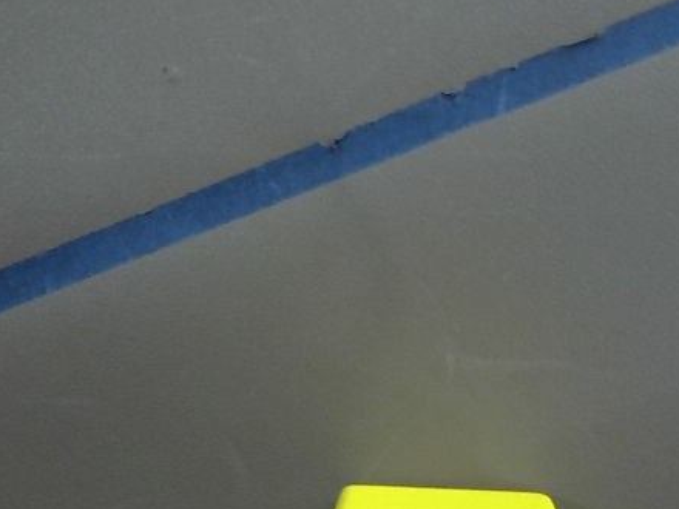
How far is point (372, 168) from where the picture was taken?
From where the picture was taken, point (372, 168) is about 6.7 inches away.
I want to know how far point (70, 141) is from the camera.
Relative to the camera, point (70, 141) sits at a depth of 7.0 inches.
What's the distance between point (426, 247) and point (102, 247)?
In the real scene, point (426, 247) and point (102, 247) are separated by 3.1 inches, point to point.
